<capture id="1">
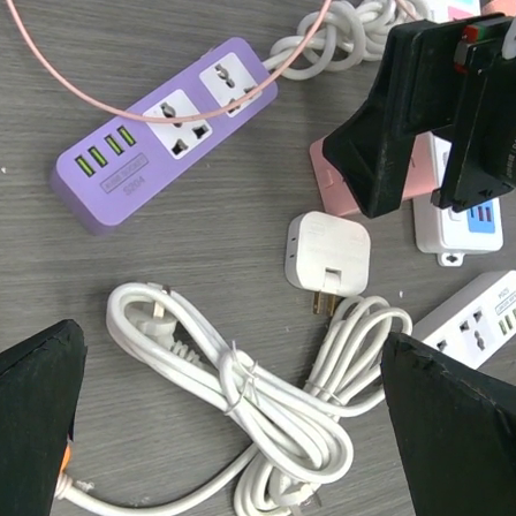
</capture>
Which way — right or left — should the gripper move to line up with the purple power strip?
Left

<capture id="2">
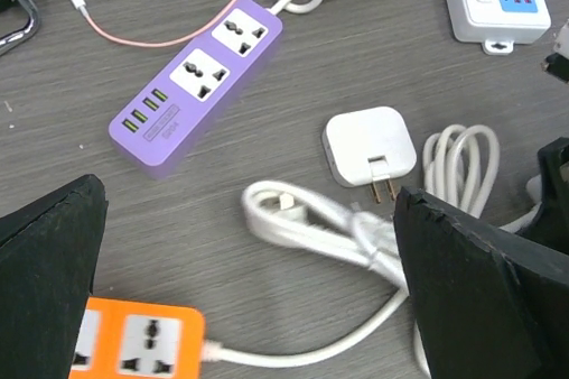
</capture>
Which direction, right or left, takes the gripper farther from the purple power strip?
Right

